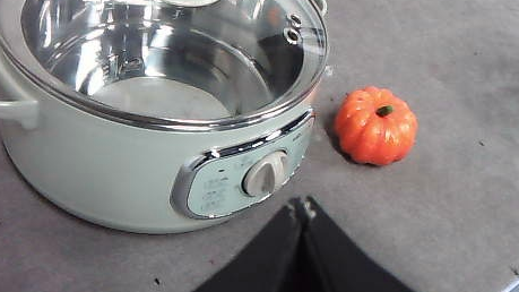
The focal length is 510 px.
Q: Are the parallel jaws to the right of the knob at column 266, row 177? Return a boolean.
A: true
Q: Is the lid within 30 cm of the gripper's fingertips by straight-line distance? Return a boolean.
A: false
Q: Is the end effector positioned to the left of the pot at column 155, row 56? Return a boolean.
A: false
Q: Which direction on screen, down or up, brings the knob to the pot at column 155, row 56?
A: up
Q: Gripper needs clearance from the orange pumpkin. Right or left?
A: left
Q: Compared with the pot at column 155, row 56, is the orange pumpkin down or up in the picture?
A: down
